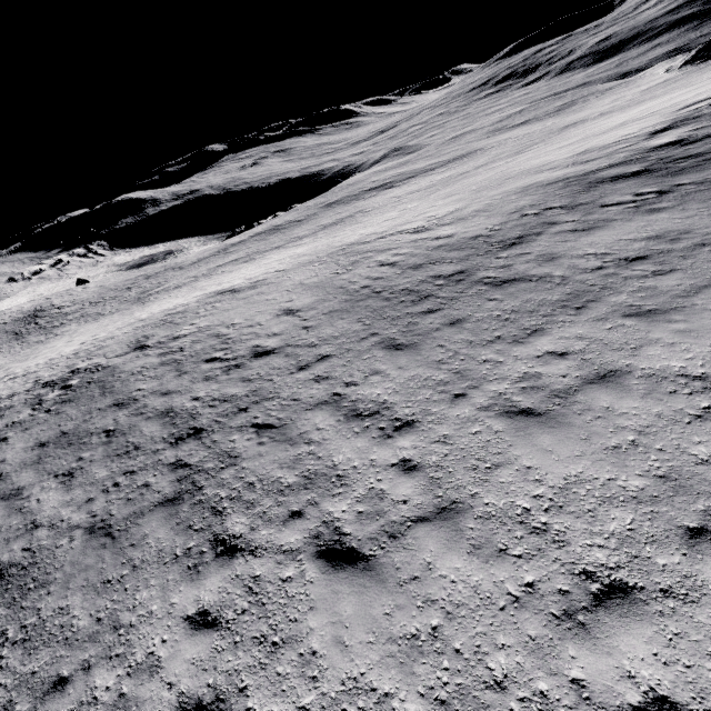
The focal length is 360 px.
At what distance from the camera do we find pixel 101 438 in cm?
1092

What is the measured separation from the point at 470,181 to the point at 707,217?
20.5 m

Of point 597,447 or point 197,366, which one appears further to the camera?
point 197,366

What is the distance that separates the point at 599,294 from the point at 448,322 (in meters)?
3.79

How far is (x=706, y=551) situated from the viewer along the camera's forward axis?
13.7 ft

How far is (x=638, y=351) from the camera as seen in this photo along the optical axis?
23.2 feet

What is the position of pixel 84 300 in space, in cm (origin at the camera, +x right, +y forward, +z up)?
(-4078, 5359, 829)

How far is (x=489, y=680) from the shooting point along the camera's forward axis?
3.90 metres

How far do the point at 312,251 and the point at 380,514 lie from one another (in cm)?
2240

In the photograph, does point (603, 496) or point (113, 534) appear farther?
point (113, 534)

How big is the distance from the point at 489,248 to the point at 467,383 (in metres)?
7.85

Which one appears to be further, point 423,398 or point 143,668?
point 423,398

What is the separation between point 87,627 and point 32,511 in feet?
15.6

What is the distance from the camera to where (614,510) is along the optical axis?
4.87m

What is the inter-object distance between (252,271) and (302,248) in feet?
17.0

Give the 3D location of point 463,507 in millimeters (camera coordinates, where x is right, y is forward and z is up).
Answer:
(1714, 5625, -2399)

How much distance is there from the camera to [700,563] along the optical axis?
4109mm

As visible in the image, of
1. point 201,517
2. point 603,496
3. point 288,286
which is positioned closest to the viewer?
point 603,496

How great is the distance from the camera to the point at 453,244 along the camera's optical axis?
15195mm

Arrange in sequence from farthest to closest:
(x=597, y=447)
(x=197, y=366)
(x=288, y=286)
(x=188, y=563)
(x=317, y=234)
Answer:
(x=317, y=234) → (x=288, y=286) → (x=197, y=366) → (x=188, y=563) → (x=597, y=447)

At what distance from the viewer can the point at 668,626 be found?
3.78 meters

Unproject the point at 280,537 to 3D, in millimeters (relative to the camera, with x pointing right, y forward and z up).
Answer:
(-1327, 6293, -3215)

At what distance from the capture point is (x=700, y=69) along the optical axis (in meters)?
39.4
